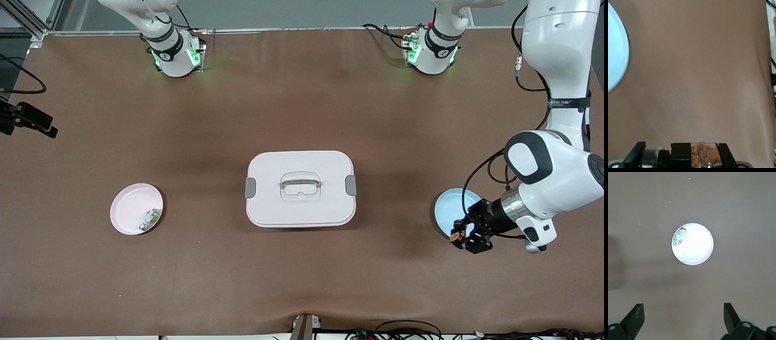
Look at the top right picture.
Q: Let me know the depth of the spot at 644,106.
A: 338 millimetres.
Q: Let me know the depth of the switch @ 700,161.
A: 123 millimetres.
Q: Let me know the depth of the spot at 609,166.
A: 109 millimetres.
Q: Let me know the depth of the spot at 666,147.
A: 389 millimetres.
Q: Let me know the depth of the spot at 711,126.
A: 410 millimetres.
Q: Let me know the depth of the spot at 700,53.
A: 337 millimetres.
